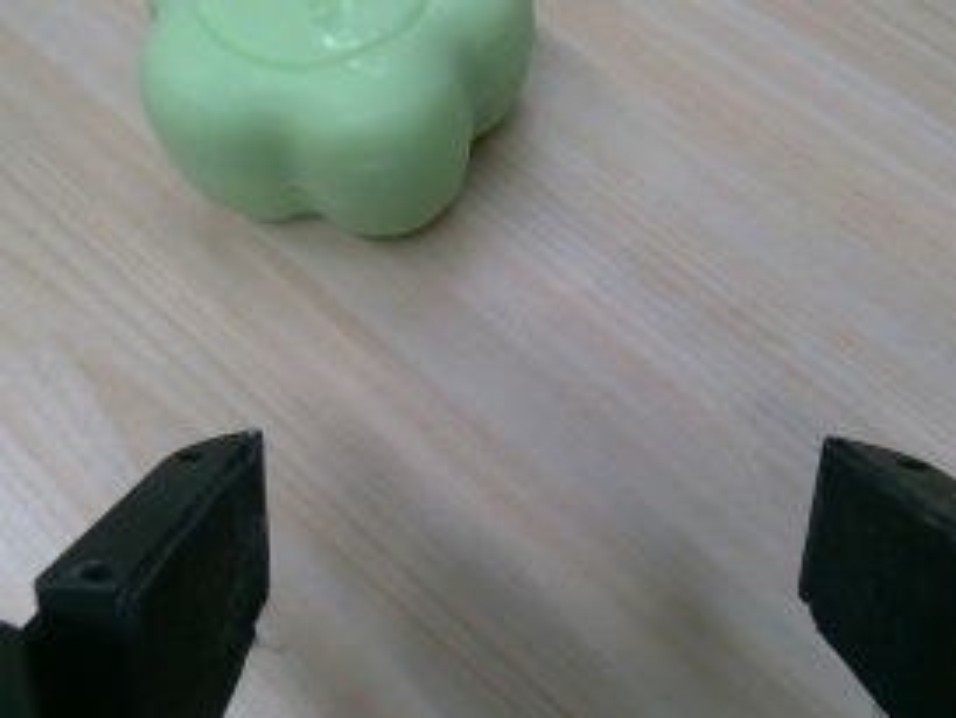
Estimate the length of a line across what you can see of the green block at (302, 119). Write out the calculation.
Physical span: about 5.8 cm
Endpoints: (152, 119), (502, 119)
Span in the image = 502 - 152 = 350 px
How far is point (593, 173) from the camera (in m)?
0.144
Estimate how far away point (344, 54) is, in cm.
11.1
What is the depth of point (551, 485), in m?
0.129
